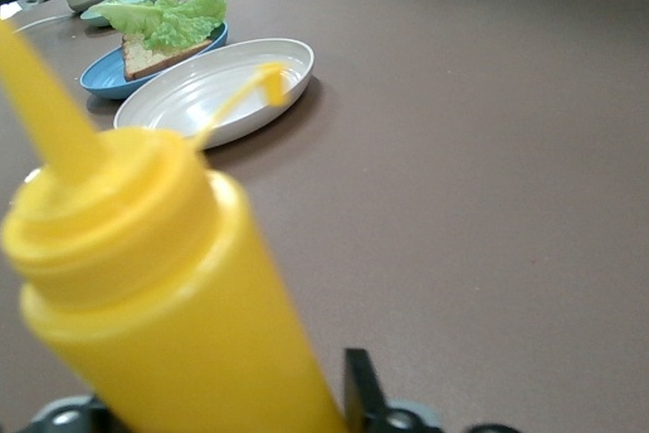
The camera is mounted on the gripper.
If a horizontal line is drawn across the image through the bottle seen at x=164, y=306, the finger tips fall below it.
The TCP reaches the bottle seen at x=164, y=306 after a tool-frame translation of 1 cm left, 5 cm up and 8 cm back.
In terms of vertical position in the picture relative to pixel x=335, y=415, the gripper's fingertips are further up.
